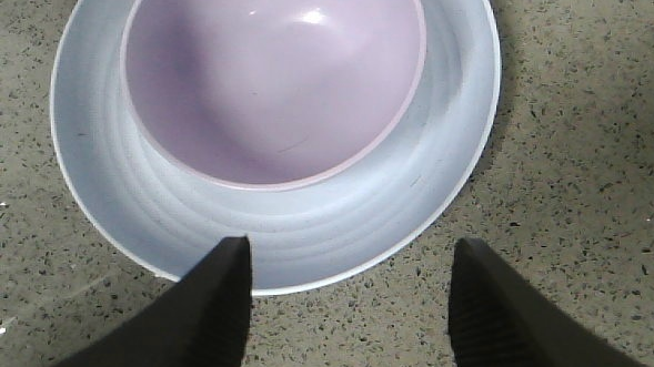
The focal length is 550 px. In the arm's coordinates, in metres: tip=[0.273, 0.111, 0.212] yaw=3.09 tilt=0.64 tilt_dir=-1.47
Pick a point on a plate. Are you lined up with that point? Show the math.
Plate: pixel (317, 235)
Where the gripper would land if it went straight down: (382, 284)
Error right in the image ≈ -0.029 m
Error up in the image ≈ 0.021 m
Image right, in the arm's axes = (cos(yaw), sin(yaw)) = (cos(3.09), sin(3.09)) = (-0.999, 0.052)
Image up, in the arm's axes = (-sin(yaw), cos(yaw)) = (-0.052, -0.999)
Move = error right · image right + error up · image up = -0.029 · (-0.999, 0.052) + 0.021 · (-0.052, -0.999) = (0.028, -0.022) m
Target = tip + move = (0.273, 0.111) + (0.028, -0.022) = (0.301, 0.089) m
Length of the move = √(0.028² + (-0.022)²) = 0.036 m
Lined up (within 0.02 m)? 0.036 ≥ 0.02, so no
